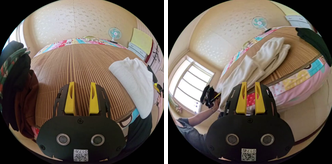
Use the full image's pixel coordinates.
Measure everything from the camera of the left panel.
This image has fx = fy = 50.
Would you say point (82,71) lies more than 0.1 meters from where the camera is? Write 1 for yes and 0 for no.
1

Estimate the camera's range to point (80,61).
roughly 0.323 meters

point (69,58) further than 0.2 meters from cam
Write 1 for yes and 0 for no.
1

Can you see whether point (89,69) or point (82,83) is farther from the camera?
point (89,69)

